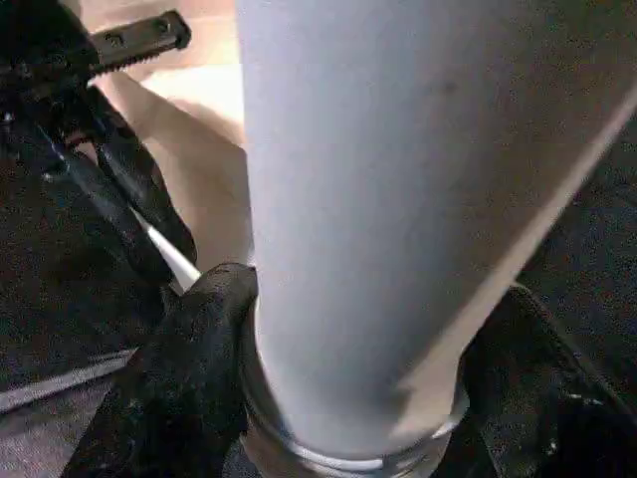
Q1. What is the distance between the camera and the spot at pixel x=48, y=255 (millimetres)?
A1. about 209 mm

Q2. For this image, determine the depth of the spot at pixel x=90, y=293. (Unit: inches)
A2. about 7.7 in

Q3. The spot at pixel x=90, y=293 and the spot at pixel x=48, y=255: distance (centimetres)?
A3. about 3.9 cm

